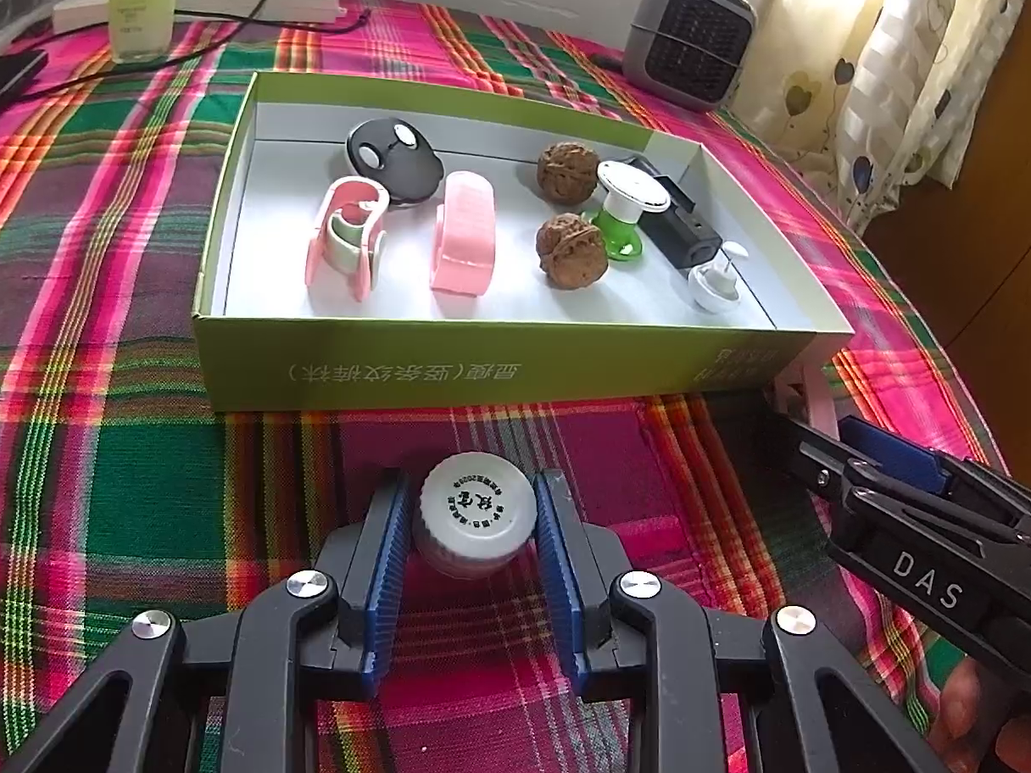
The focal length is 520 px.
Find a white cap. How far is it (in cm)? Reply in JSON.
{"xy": [477, 504], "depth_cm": 11.2}
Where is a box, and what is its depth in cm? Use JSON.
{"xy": [280, 344], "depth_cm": 11.0}
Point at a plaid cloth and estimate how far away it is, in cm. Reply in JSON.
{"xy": [30, 329], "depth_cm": 12.2}
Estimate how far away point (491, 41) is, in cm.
40.5
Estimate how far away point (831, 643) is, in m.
0.056
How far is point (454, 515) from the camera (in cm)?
10.9
